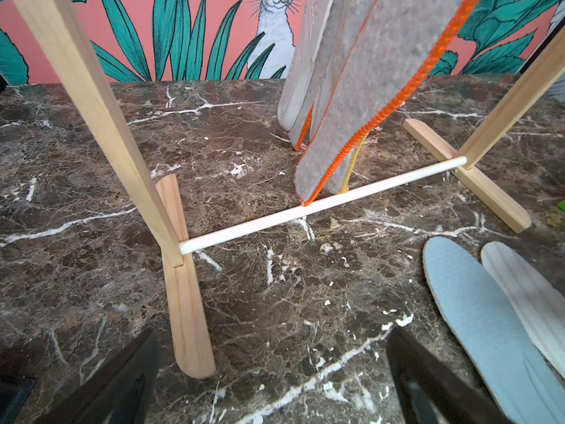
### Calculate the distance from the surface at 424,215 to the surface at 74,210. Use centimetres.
45.0 centimetres

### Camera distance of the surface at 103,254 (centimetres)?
25.3 centimetres

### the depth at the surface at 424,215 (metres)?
0.332 metres

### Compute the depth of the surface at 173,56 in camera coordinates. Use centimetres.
45.5 centimetres

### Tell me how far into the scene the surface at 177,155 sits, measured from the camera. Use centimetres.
34.7 centimetres

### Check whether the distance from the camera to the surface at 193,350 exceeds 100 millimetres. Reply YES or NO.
YES

